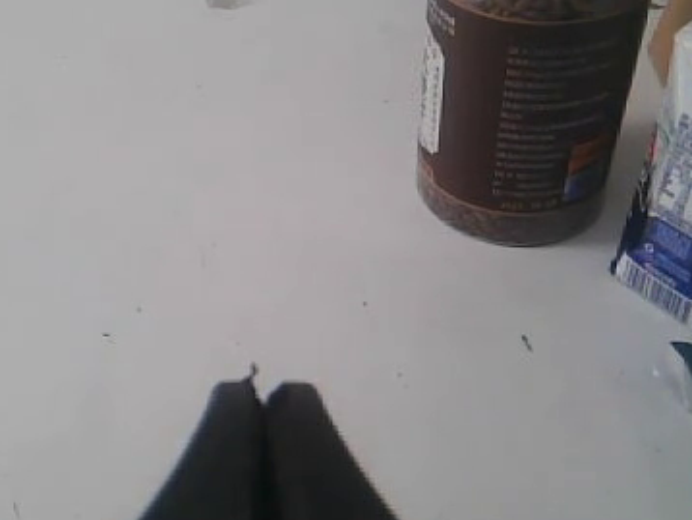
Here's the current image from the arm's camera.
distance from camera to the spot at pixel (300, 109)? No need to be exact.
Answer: around 43 cm
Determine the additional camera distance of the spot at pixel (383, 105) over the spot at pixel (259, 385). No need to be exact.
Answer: around 12 cm
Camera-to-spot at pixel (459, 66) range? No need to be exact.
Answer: around 32 cm
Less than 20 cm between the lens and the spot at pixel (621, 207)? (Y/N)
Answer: N
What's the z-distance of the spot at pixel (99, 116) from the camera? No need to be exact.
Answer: around 43 cm
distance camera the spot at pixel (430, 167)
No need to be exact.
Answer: around 36 cm
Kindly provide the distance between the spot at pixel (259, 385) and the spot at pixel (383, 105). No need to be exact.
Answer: around 17 cm
